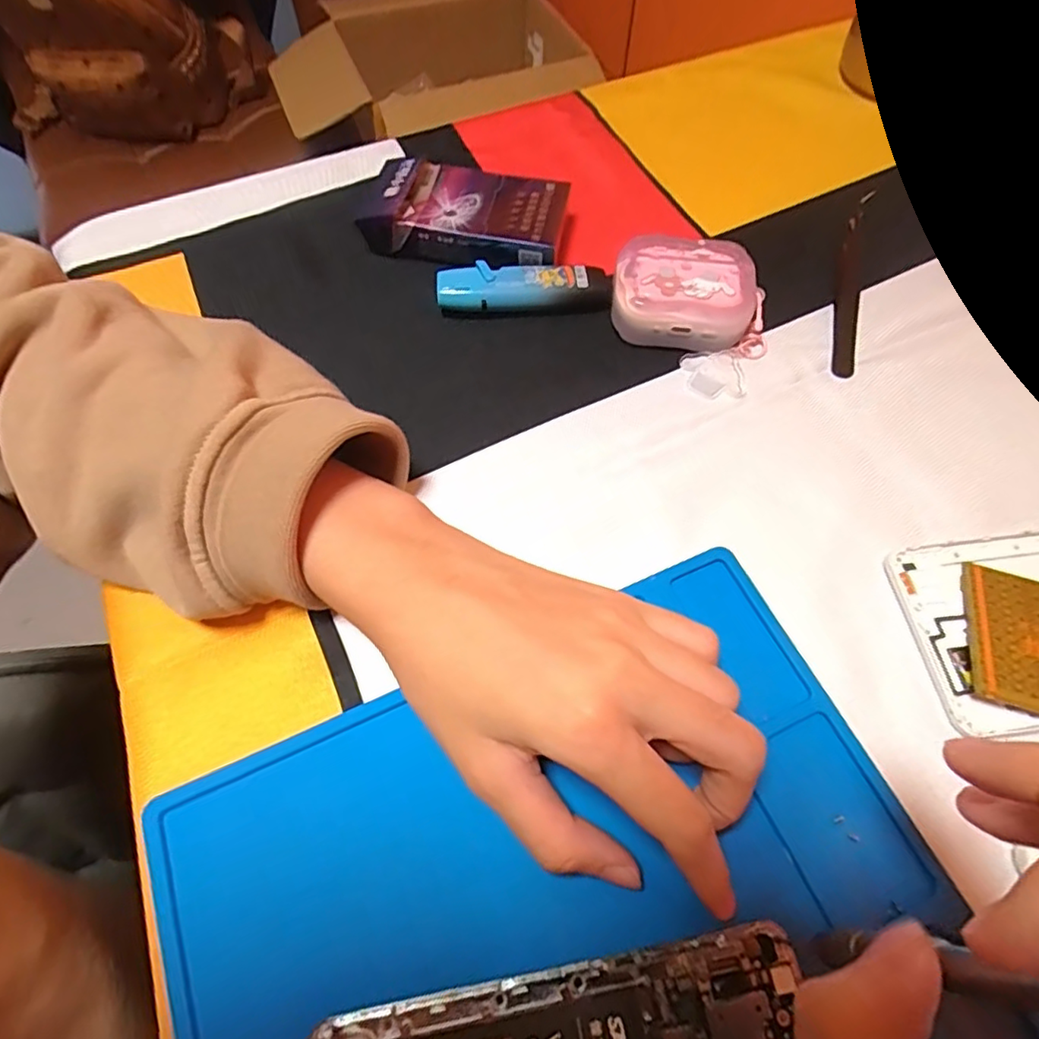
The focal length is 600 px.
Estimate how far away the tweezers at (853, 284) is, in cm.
30.1
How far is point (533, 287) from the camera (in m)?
0.289
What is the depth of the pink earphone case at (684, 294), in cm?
28.6
